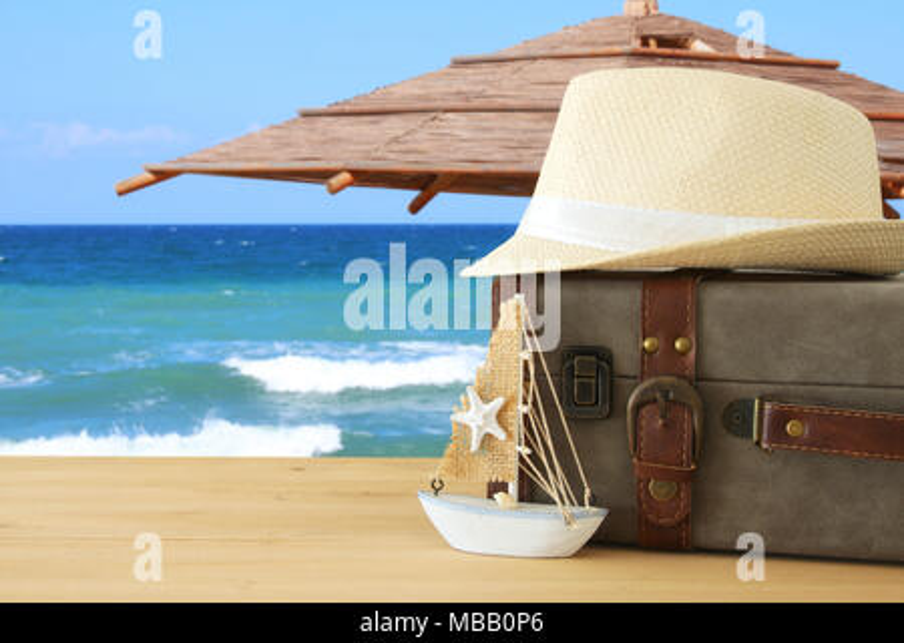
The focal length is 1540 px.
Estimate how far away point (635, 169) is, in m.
0.946
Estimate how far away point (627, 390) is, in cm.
92.1
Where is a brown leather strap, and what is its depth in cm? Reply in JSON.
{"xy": [665, 414], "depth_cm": 89.6}
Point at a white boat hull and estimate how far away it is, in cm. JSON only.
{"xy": [509, 527], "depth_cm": 90.9}
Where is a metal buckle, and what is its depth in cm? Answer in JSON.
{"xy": [663, 398], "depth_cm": 89.6}
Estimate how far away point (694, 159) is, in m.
0.938
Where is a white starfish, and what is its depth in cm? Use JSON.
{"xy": [481, 418], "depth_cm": 91.4}
